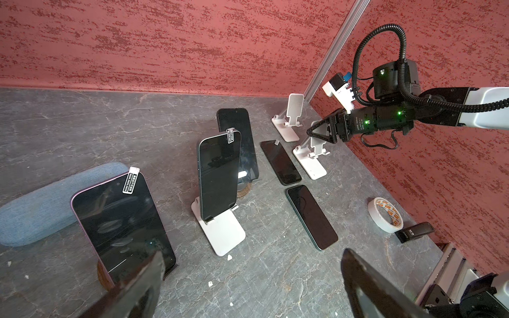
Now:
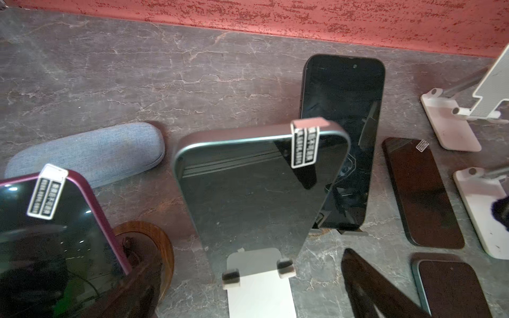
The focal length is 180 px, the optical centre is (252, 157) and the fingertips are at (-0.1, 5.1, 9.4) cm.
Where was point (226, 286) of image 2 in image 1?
[208, 223]
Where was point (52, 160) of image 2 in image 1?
[43, 204]
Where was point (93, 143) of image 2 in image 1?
[79, 183]
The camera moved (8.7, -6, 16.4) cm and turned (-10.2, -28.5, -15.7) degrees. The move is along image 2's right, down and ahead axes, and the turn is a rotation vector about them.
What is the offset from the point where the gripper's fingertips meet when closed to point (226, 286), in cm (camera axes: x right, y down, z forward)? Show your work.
Match in image 1: (208, 223)
Lens distortion: small
Without the rotation = (208, 223) rotated by (10.2, 28.5, 15.7) degrees = (287, 186)
Shift in y = 186 - 286 = -100 px
Pixels from centre = 186 - 157 = 29 px
Depth = (focal length * move down - pixels from centre * move ahead) / shift = (180 * (-6) - 29 * 16.4) / (-100) = (-1080 - 475.6) / (-100) = -1555.6 / (-100) = 15.6 cm
Right of the camera: about -2.3 cm
Down from the camera: about 10.5 cm
From the fingertips = (right, down, depth) - fingertips = (-2.3, 10.5, 15.6) - (-0.1, 5.1, 9.4) = (-2.2, 5.4, 6.2) cm
Between the fingers? no
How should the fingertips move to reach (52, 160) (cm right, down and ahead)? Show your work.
Match in image 1: (43, 204)
Lens distortion: small
Without the rotation = (43, 204) rotated by (10.2, 28.5, 15.7) degrees = (184, 132)
Shift in x = 184 - 52 = 132 px
Pixels from centre = 184 - 252 = -68 px
Depth = (focal length * move right - pixels from centre * move ahead) / shift = (180 * 8.7 - (-68) * 16.4) / 132 = (1566 - (-1115.2)) / 132 = 2681.2 / 132 = 20.3 cm
Right of the camera: about -22.8 cm
Down from the camera: about 0.3 cm
From the fingertips = (right, down, depth) - fingertips = (-22.8, 0.3, 20.3) - (-0.1, 5.1, 9.4) = (-22.7, -4.8, 10.9) cm
Between the fingers? no
